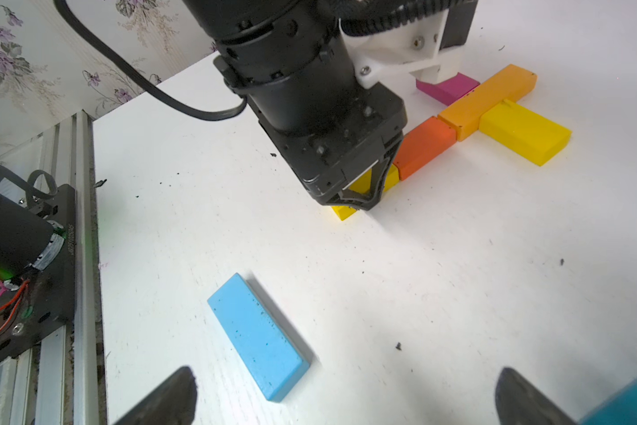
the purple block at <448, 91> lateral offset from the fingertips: right: 103 mm
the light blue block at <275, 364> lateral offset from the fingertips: left: 40 mm
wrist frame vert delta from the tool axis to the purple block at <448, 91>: up: 56 mm
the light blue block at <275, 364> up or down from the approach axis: down
